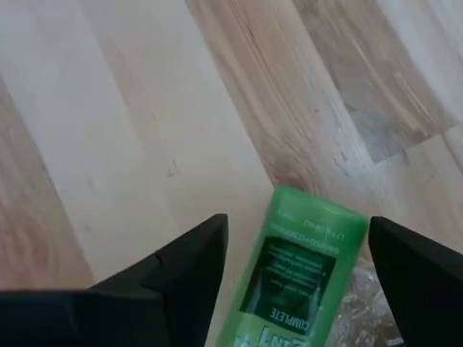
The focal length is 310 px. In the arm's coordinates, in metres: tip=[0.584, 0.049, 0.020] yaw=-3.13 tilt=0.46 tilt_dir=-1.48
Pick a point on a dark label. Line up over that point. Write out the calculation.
Dark label: at (296, 270)
Spot straight below the gripper: (299, 228)
Gap right in the image ≈ -0.001 m
Gap up in the image ≈ -0.014 m
Image right, in the arm's axes = (cos(yaw), sin(yaw)) = (cos(-3.13), sin(-3.13)) = (-1.000, -0.012)
Image up, in the arm's axes = (-sin(yaw), cos(yaw)) = (0.012, -1.000)
Move = gap right · image right + gap up · image up = -0.001 · (-1.000, -0.012) + (-0.014) · (0.012, -1.000) = (0.001, 0.014) m
New position = tip + move = (0.584, 0.049) + (0.001, 0.014) = (0.585, 0.063) m
Distance to move = √(0.001² + 0.014²) = 0.014 m
Lined up already (within 0.02 m)? 0.014 < 0.02, so yes
